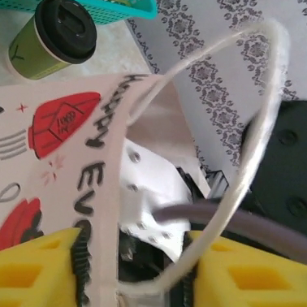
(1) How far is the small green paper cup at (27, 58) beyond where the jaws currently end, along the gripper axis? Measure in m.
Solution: 0.339 metres
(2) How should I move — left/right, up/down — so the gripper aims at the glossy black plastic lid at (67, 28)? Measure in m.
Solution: Left 0.081 metres and up 0.011 metres
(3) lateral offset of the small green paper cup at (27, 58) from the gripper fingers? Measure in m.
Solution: Left 0.138 metres
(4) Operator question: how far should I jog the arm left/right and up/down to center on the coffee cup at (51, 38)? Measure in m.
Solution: Left 0.098 metres and up 0.003 metres
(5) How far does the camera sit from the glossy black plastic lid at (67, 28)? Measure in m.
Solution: 0.383 metres
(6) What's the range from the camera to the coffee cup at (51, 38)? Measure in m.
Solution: 0.372 metres
